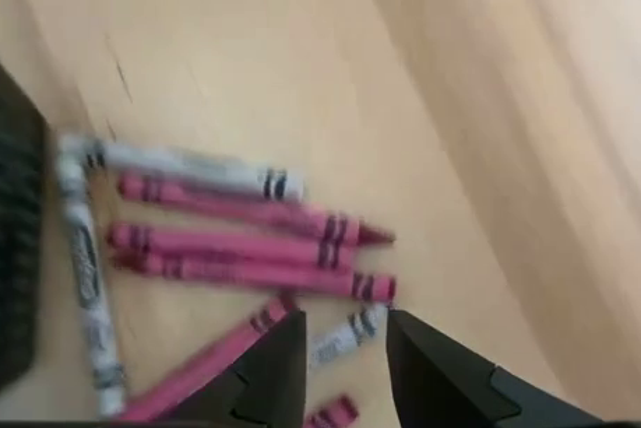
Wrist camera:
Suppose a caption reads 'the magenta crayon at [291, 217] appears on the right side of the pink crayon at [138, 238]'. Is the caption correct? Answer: Yes.
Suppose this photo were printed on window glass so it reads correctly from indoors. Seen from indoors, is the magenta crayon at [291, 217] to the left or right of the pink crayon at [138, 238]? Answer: Right.
